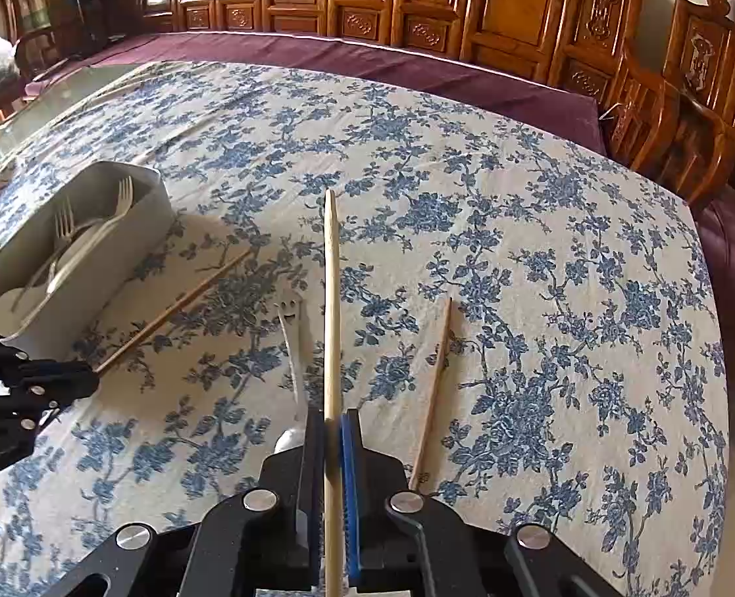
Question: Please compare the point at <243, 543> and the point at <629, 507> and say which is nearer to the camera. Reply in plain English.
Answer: Between the point at <243, 543> and the point at <629, 507>, the one that comes first in depth is the point at <243, 543>.

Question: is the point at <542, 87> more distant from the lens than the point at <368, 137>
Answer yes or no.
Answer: Yes.

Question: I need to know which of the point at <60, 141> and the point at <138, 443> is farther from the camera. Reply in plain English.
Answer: As for the point at <60, 141> and the point at <138, 443>, the farther away is the point at <60, 141>.

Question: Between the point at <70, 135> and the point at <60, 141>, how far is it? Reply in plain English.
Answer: The real-world distance between the point at <60, 141> and the point at <70, 135> is approximately 0.020 meters.

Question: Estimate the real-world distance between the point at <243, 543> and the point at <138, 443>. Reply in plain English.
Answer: The distance separating the point at <243, 543> and the point at <138, 443> is roughly 0.214 meters.

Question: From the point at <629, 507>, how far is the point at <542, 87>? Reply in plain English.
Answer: The point at <629, 507> and the point at <542, 87> sit about 1.048 meters from each other.

